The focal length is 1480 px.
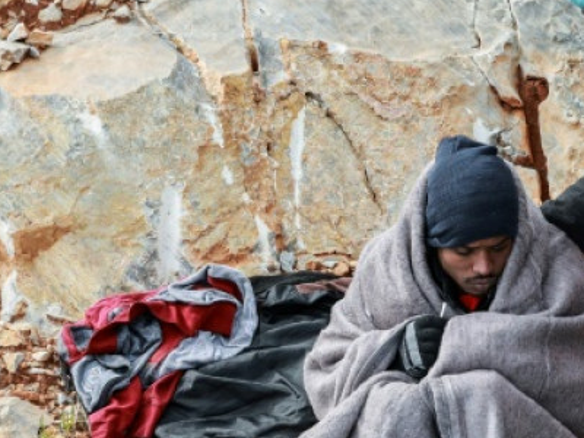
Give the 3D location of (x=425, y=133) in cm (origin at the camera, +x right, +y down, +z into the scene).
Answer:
(49, -31, 542)

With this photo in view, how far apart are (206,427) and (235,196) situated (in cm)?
135

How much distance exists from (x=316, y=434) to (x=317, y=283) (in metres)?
1.29

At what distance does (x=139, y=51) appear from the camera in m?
5.57

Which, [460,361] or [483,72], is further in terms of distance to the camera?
[483,72]

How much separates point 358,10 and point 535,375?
2.63 m

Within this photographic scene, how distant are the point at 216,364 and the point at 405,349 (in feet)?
3.18

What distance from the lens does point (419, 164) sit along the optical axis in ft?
17.7

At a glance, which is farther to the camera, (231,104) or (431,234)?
(231,104)

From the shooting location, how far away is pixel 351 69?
5.49 metres

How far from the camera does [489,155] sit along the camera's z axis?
3.53m

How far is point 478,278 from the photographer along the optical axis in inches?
137

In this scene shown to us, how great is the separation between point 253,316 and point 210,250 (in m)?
0.82

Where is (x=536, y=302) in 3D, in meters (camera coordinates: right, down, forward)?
(0.58, 0.20, 3.48)

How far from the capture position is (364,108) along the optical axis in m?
5.44

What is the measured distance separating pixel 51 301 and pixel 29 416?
736mm

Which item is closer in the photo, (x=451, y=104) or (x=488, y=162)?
(x=488, y=162)

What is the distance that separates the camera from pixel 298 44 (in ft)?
18.2

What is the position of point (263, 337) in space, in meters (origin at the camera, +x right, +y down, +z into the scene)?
(-0.08, 0.35, 4.39)

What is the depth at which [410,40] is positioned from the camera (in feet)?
18.5

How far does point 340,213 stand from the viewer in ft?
17.5
